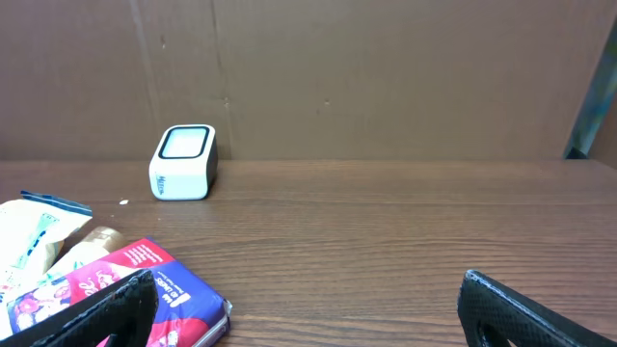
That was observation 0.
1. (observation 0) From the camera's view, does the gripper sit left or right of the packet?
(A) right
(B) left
A
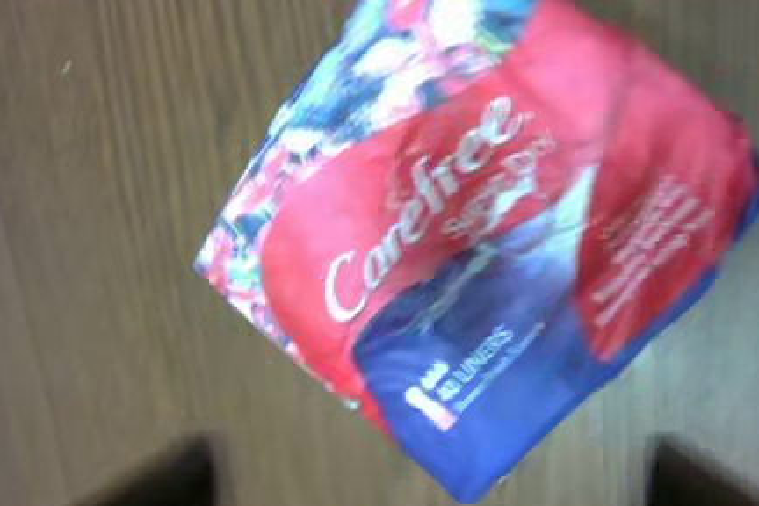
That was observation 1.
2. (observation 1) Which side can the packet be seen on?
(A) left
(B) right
B
